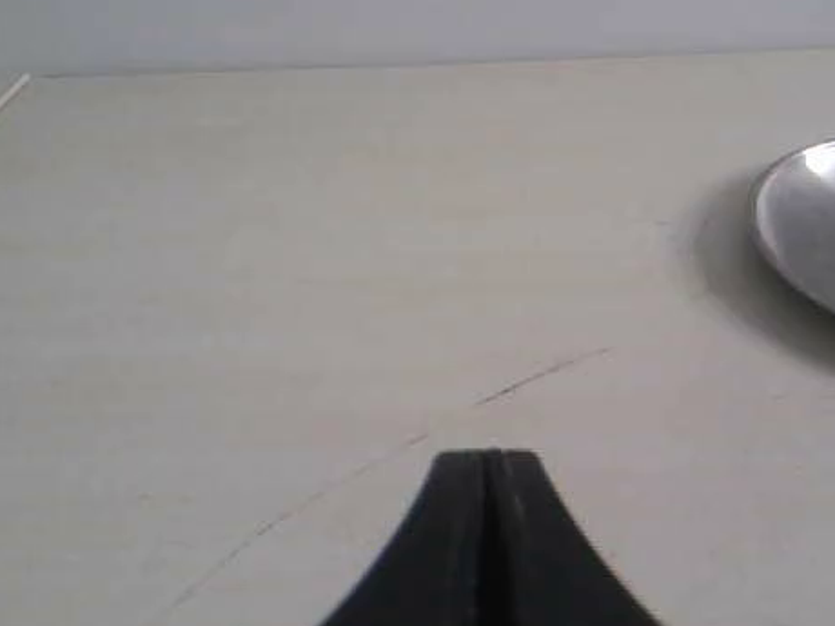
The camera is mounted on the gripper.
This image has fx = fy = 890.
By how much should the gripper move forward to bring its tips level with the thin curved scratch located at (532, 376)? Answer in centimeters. ~24.6 cm
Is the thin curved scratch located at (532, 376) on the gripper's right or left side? right
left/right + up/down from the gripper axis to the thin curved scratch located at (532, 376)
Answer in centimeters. right: 2.0 cm; down: 10.4 cm
